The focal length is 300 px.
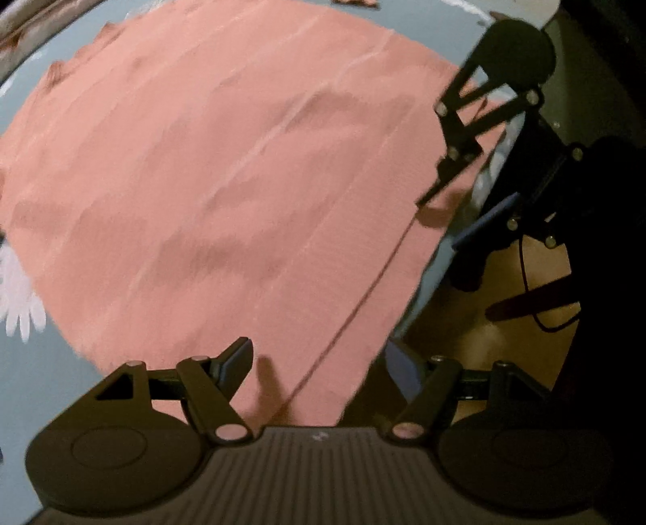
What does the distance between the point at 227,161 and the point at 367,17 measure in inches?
12.01

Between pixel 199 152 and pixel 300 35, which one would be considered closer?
pixel 199 152

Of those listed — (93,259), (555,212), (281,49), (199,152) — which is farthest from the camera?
(281,49)

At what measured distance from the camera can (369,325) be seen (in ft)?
0.629

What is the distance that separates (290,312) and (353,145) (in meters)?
0.141

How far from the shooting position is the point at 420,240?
212 millimetres

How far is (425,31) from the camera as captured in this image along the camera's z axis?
30.4 cm

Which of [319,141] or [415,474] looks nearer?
[415,474]

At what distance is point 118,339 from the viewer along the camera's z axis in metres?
0.171

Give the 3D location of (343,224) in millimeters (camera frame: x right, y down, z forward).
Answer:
(17, -34, 207)

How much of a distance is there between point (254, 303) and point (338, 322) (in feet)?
0.176

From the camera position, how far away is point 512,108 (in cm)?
13.6

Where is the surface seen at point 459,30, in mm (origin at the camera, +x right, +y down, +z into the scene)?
(220, -380, 321)

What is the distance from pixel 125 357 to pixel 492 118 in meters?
0.284

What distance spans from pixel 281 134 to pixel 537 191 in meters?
0.193

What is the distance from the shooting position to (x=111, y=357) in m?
0.170

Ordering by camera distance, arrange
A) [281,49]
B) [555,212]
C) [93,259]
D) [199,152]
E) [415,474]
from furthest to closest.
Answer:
[281,49]
[199,152]
[93,259]
[555,212]
[415,474]

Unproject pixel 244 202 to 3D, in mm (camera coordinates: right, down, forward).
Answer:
(-52, -49, 204)

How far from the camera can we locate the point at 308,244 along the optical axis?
201mm

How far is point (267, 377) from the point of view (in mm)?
175

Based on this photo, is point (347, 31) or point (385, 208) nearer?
point (385, 208)

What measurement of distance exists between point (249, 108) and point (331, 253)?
0.149 meters

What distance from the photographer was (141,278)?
0.184m
